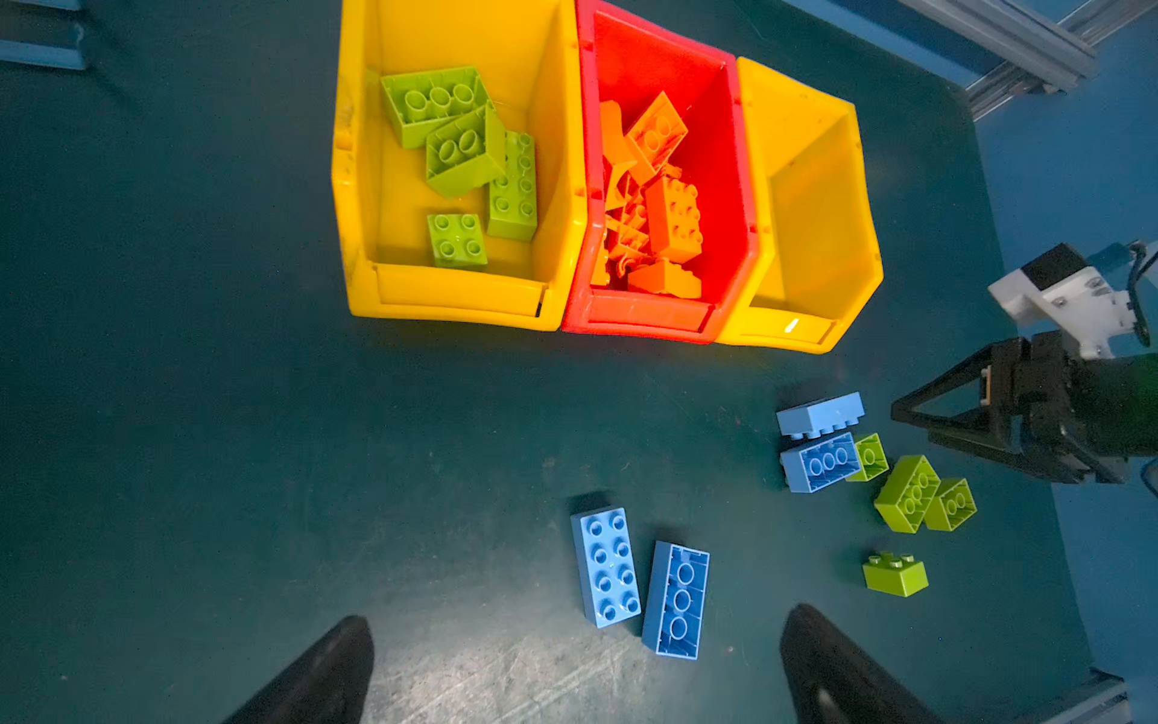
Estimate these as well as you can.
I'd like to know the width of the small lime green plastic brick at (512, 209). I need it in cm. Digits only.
3.1

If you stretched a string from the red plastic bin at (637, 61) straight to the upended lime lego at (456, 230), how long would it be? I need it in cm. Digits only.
16.0

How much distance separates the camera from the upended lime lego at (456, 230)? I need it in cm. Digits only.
25.3

